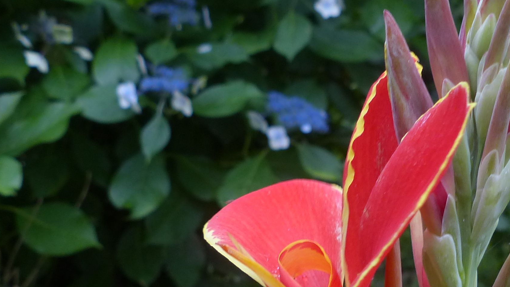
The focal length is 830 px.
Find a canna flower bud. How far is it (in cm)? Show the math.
Pixel: (403, 79)
Edge pixels: (389, 11), (412, 126)
Size in the image = √((412 − 389)² + (126 − 11)²) = 117 px
Physical size ≈ 2.6 cm
Depth = focal length × physical size ÷ size in the image = 830 × 2.6 ÷ 117 = 18.4 cm
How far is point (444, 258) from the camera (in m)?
0.183
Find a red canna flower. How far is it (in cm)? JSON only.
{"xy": [333, 269], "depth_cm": 19.9}
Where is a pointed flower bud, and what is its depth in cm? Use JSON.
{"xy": [441, 19], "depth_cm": 19.2}
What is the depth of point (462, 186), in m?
0.189
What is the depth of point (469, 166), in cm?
18.9
